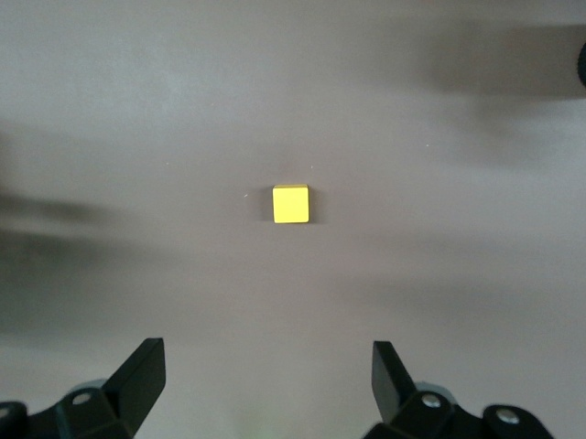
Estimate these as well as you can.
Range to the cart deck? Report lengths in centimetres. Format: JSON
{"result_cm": null}
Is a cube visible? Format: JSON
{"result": true}
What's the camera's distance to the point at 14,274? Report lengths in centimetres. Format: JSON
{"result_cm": 60.1}
